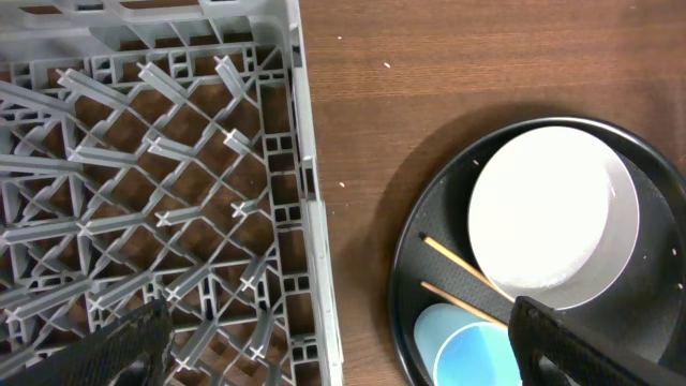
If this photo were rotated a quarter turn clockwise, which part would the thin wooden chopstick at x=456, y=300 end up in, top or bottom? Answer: bottom
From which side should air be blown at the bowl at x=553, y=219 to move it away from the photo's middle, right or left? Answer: left
